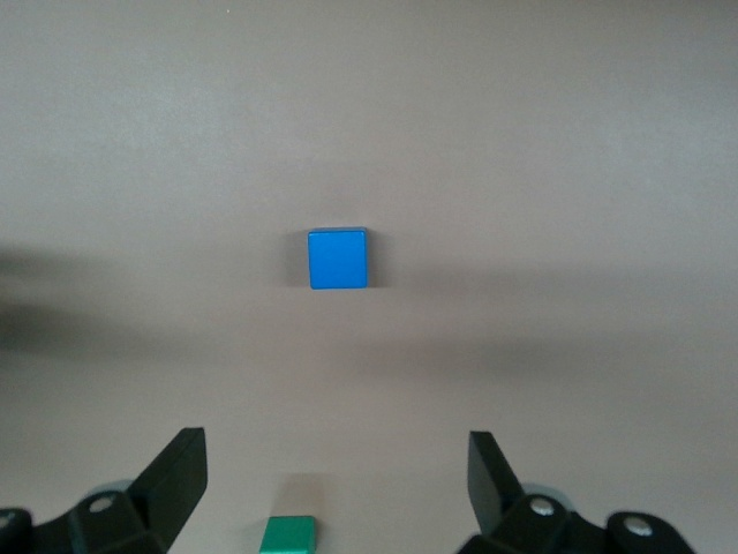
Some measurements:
the blue block at column 337, row 257 distance from lens: 382 millimetres.
width across the blue block at column 337, row 257: 51 millimetres.
